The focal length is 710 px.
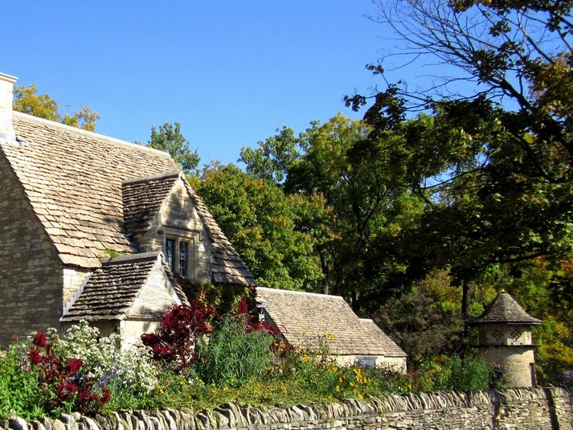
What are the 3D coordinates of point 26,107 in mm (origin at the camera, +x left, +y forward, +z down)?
(14602, 39544, -6062)

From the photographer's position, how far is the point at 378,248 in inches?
881

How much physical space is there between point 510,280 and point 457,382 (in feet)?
66.9

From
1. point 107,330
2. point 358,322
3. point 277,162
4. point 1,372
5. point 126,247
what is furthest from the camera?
point 277,162

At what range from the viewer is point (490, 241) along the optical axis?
18.4 meters

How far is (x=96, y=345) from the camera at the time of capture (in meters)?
12.1

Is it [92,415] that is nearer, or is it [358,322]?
[92,415]

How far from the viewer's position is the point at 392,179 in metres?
22.7

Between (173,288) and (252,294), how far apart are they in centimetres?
441

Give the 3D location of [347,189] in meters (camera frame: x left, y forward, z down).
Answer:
(-3.95, 46.63, -1.66)

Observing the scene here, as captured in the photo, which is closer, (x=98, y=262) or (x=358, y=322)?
(x=98, y=262)

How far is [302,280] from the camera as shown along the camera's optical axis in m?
43.5

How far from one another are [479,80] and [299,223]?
2779 centimetres

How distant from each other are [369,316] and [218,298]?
91.3 ft

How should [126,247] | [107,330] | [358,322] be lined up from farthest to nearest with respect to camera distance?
[358,322] > [126,247] > [107,330]

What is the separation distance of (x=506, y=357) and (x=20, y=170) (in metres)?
18.8

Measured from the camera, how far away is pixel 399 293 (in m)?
22.9

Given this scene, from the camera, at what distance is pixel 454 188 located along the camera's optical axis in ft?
74.2

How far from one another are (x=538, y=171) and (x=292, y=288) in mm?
23961

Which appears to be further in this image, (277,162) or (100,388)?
(277,162)

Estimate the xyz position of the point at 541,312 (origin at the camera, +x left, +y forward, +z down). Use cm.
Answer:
(-1516, 4312, 581)

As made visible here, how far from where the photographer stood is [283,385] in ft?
45.8

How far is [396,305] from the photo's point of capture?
1670 inches
